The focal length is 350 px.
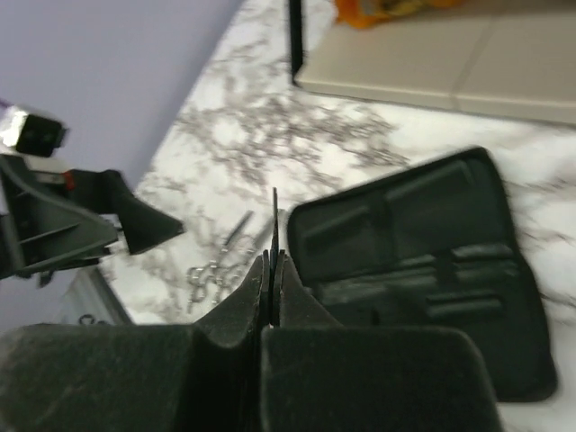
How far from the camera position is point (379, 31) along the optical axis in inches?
17.05

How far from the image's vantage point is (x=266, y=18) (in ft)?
2.21

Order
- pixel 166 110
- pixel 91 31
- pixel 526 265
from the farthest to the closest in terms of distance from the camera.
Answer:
pixel 166 110, pixel 91 31, pixel 526 265

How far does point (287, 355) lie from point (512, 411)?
0.30 metres

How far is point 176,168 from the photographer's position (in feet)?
2.20

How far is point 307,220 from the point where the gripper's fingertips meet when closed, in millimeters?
257

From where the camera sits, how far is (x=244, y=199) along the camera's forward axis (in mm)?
516

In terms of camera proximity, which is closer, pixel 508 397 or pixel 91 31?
pixel 508 397

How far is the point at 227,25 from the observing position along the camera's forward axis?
77.7cm

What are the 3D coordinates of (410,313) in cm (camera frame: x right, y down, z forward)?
(10.3, 8.2, 30.1)

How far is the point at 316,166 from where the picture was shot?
45.5 cm

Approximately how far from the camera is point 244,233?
19.27 inches

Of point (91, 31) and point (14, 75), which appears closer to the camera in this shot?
point (14, 75)

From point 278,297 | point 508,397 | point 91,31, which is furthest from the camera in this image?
point 91,31

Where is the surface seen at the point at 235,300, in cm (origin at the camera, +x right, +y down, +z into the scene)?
(-1.5, 2.3, 9.7)

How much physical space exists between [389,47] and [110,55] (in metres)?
0.53

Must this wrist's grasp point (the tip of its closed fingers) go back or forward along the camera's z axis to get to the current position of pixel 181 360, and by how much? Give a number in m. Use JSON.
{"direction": "back", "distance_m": 0.112}

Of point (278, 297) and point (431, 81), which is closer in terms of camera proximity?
point (278, 297)

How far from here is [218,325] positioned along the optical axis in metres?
0.08

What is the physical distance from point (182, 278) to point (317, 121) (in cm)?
30.6

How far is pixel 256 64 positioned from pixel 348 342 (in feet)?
2.20

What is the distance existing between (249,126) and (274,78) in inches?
3.56

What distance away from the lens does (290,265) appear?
132 mm

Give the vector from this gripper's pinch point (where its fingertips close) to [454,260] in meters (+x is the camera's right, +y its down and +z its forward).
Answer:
(0.148, 0.017, 0.154)

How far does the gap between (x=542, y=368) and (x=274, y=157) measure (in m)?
0.39

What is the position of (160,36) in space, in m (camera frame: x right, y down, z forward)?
(-0.262, -0.367, 0.707)

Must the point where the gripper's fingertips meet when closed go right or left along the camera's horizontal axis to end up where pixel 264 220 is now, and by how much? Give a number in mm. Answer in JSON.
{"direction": "left", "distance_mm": 29}
